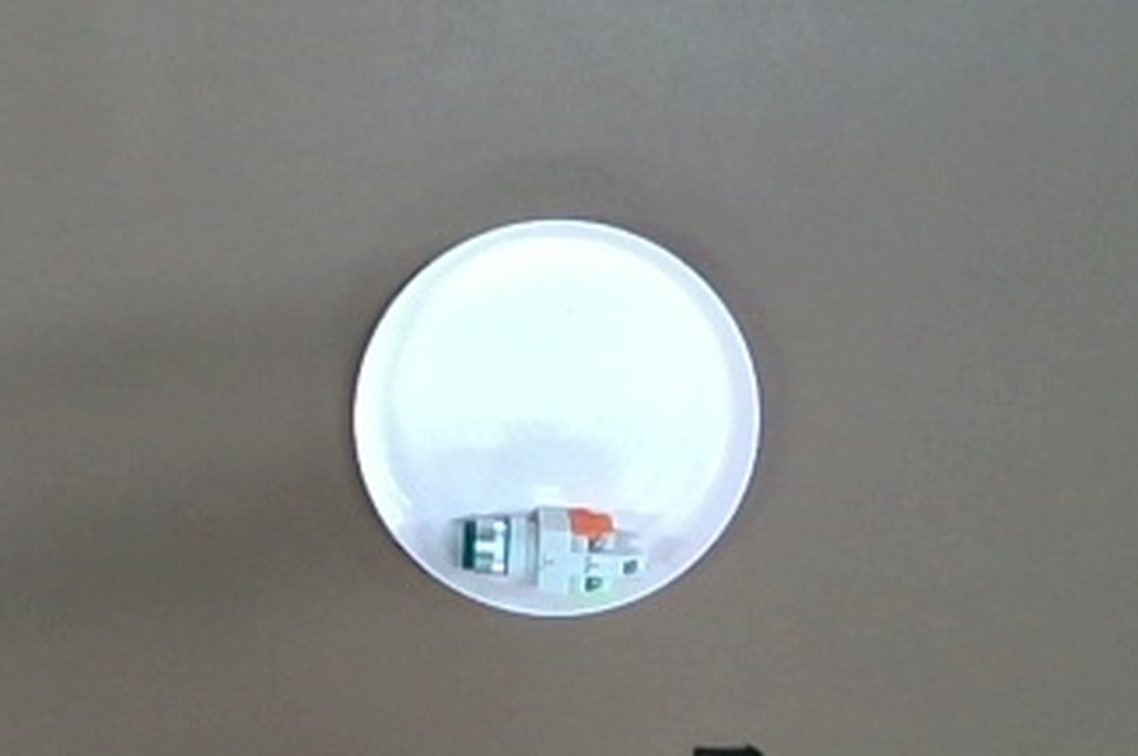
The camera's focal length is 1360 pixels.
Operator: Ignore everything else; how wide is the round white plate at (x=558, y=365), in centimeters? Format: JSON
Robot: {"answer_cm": 18.5}
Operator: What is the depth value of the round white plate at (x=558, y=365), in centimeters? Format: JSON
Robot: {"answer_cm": 63.1}
